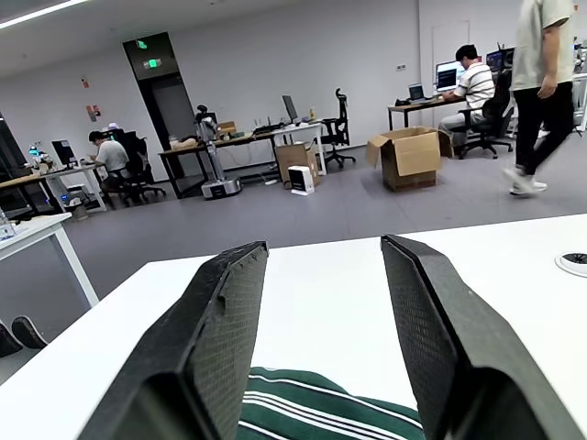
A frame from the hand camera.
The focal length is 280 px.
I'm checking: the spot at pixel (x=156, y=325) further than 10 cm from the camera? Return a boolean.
false

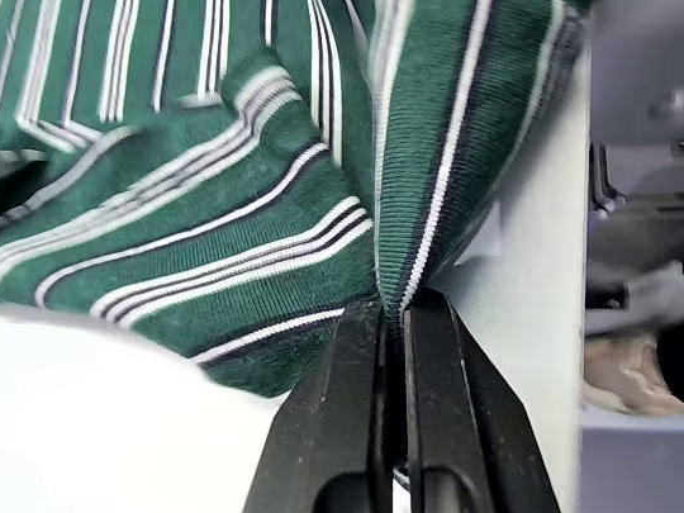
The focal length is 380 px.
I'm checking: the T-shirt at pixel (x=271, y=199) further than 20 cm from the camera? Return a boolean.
false

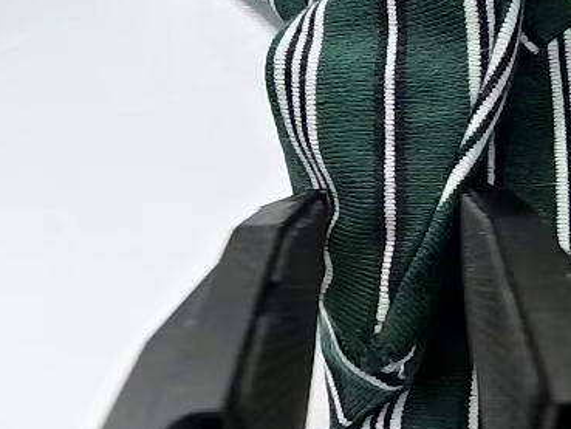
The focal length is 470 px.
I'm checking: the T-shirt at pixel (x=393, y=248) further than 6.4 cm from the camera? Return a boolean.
true

